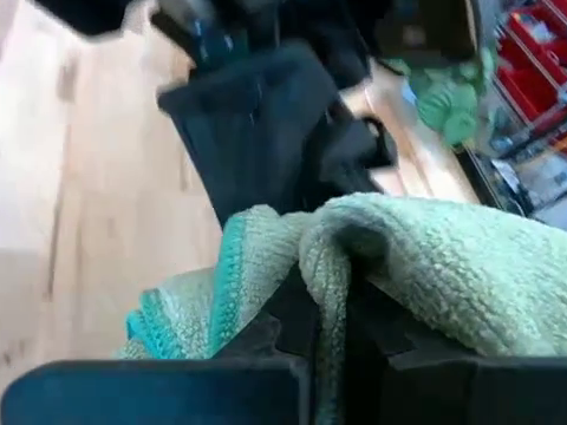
Input: Quick one: depth of pixel (247,246) in metres?
Output: 0.093
Input: Estimate depth: the microfiber cloth at pixel (467,278). Report lengths in metres.
Output: 0.065
Input: Quick one: depth of pixel (89,155) in metres?
Output: 0.231
Input: Pixel (199,47) or pixel (502,244), farther from camera?
Output: pixel (199,47)
Input: From the camera's point of view, is pixel (364,280) more than 0.06 meters away?
Output: Yes.
Input: How far from the microfiber cloth at pixel (467,278) is pixel (89,155) in metres?
Output: 0.229
Input: For this image, determine the depth of pixel (79,235). Report lengths in metres.
Output: 0.202
